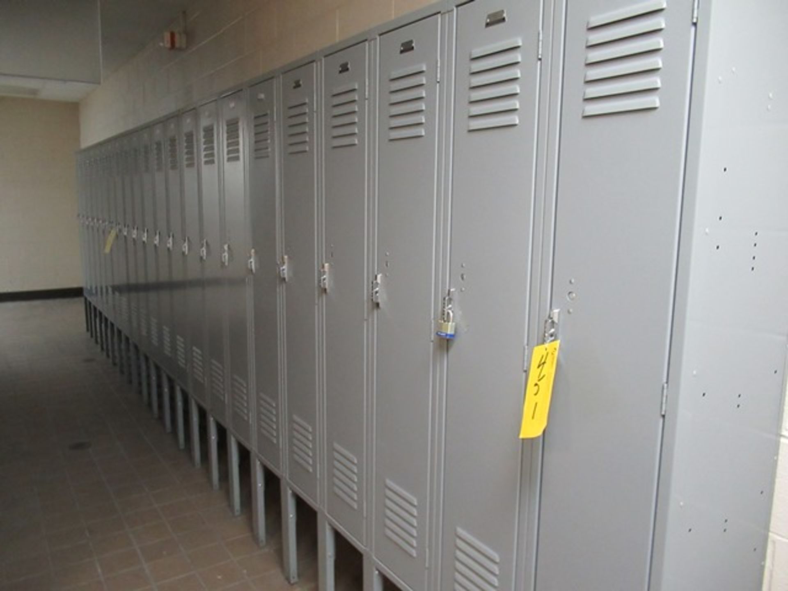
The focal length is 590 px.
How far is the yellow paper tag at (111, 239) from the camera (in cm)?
561.3
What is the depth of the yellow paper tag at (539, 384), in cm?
131.8
